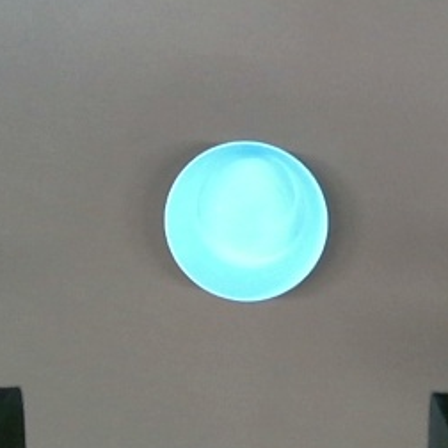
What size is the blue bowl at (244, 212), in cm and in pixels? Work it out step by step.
Actual span ≈ 12.3 cm
Edge pixels: (189, 164), (304, 278)
Span in pixels = √((304 − 189)² + (278 − 164)²) = 162 px
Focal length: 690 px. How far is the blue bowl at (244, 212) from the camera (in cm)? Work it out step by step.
Distance = focal length × actual span ÷ span in pixels = 690 × 12.3 ÷ 162 = 52.4 cm
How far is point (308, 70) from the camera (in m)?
0.535
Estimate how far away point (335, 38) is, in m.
0.531
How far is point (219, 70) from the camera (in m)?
0.537
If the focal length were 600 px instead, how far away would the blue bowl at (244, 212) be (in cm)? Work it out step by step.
Distance = focal length × actual span ÷ span in pixels = 600 × 12.3 ÷ 162 = 45.6 cm
